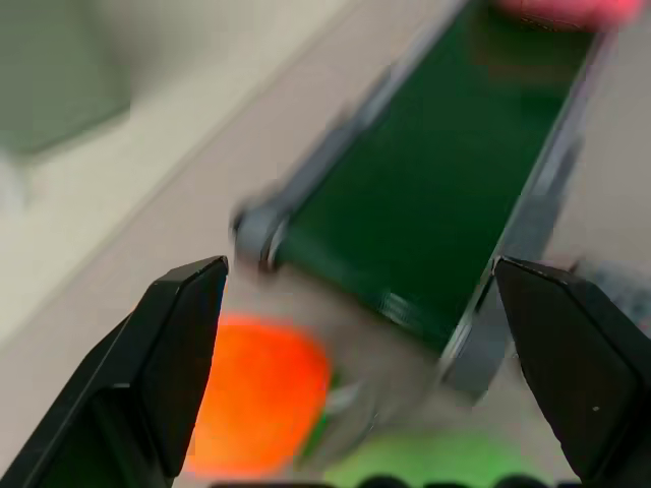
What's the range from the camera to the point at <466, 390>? Approximately 130 mm.
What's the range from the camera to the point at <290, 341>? Approximately 162 mm.
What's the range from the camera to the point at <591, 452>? Approximately 67 mm.
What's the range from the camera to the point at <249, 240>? Approximately 158 mm.
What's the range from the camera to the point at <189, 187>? Approximately 245 mm.
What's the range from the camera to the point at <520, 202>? Approximately 159 mm.
